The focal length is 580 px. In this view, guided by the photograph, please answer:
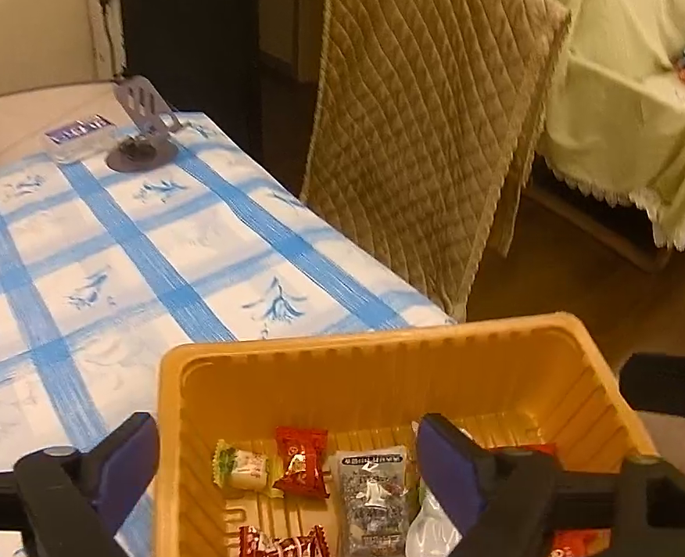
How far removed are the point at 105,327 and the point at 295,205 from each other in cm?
23.7

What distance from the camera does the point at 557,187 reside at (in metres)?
2.09

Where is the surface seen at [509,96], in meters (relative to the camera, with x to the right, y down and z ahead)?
(0.242, -0.258, 0.785)

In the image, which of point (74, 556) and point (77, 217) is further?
point (77, 217)

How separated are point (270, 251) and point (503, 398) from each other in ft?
0.82

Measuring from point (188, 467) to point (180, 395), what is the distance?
4.3 cm

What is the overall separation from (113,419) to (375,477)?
0.593 feet

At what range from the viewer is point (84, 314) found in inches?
17.56

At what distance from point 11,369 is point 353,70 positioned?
772 mm

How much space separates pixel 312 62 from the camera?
9.614ft

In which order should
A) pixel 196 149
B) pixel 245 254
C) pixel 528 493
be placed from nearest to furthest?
pixel 528 493 → pixel 245 254 → pixel 196 149

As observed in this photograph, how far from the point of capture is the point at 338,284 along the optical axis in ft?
1.62

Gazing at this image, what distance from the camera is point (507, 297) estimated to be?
1684 mm

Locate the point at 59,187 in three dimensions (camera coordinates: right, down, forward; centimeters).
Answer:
(-31.7, -10.4, 60.0)

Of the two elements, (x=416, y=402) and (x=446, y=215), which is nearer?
(x=416, y=402)

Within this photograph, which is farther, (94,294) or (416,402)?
(94,294)

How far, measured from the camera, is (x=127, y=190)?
59.7 cm

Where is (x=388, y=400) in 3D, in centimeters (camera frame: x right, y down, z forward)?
(3.0, 7.8, 37.1)

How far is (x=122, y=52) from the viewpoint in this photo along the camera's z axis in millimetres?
1001

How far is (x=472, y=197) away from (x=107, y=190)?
54.5 cm

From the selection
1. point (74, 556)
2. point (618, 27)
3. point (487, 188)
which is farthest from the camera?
point (618, 27)

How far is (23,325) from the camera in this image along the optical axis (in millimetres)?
430

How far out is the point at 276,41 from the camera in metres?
2.93
